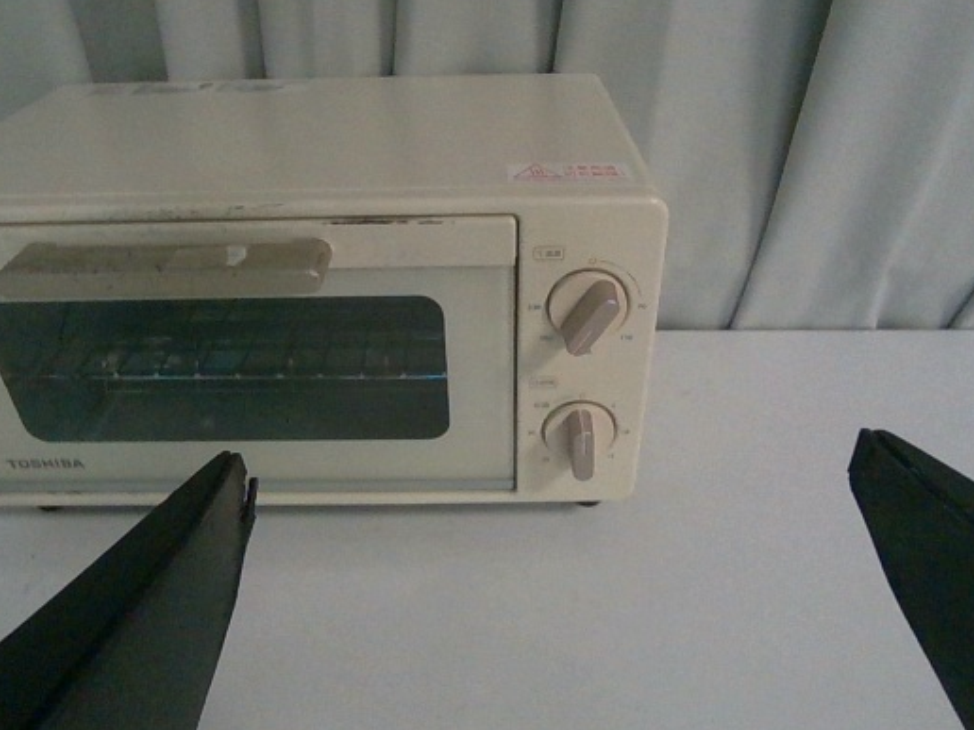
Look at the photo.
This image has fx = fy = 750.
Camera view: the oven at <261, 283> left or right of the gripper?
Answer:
I'm going with left.
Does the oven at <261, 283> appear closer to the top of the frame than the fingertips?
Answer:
Yes.
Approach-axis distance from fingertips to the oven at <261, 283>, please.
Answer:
17.8 centimetres ahead.
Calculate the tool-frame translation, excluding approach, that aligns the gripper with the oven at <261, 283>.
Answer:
The gripper should go 8.5 centimetres to the left and 7.5 centimetres down.
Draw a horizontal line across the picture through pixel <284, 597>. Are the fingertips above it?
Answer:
Yes.
